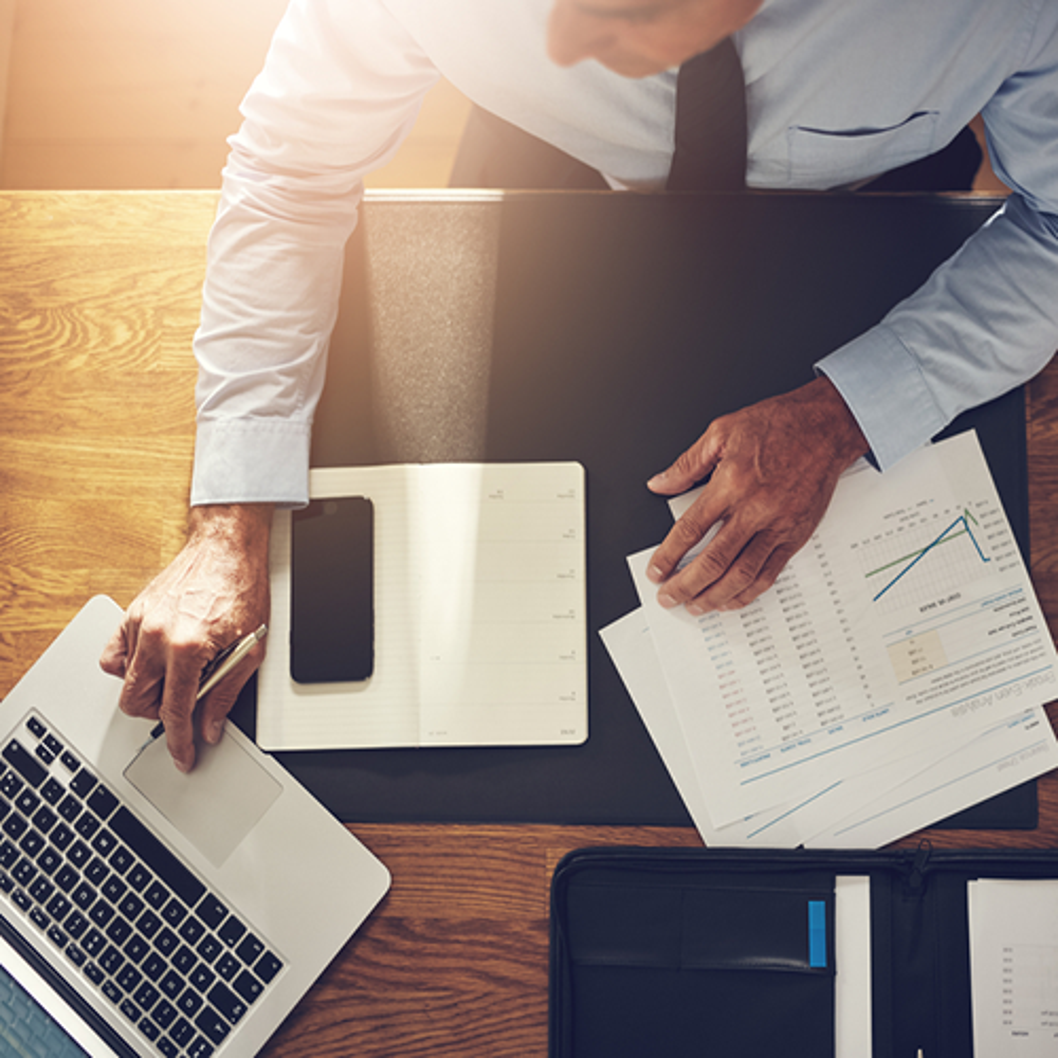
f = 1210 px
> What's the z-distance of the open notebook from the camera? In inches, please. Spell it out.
Thirty-five inches
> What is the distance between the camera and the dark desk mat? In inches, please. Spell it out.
Thirty-five inches
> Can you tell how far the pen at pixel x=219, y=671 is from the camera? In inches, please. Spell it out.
Thirty-four inches
